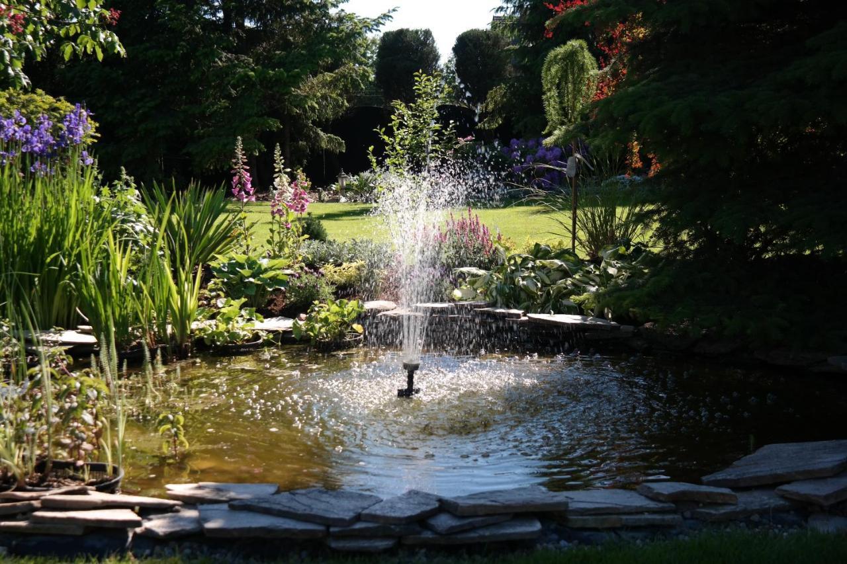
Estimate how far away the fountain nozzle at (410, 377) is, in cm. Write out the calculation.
Opposite edges: (408, 361), (408, 398)
Physical span ≈ 22.5 cm
Apparent span = 398 - 361 = 37 px
Focal length ≈ 770 px
Depth = focal length × physical span / apparent span = 770 × 22.5 / 37 = 468.2 cm
